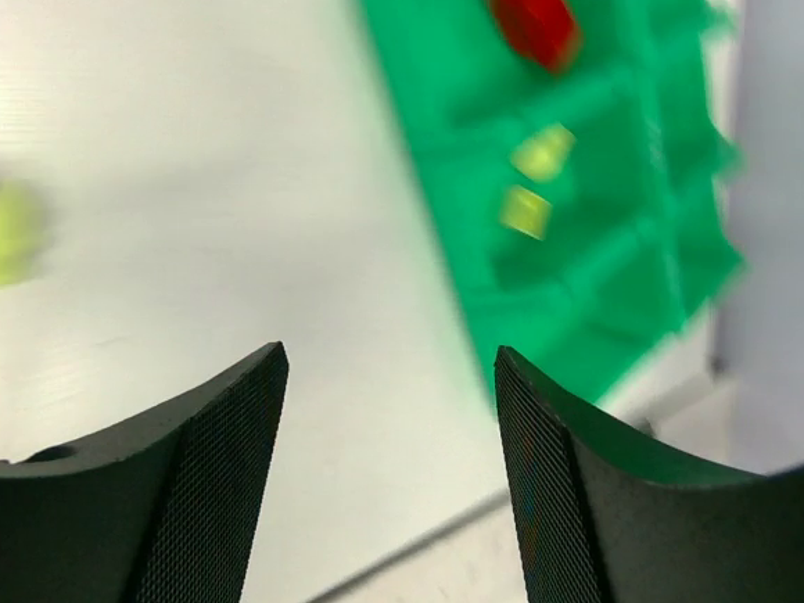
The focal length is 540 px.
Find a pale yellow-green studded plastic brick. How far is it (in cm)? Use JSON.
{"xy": [527, 211], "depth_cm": 45.4}
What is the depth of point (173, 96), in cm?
29.7
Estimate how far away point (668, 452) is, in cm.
7.9
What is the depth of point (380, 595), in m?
0.45
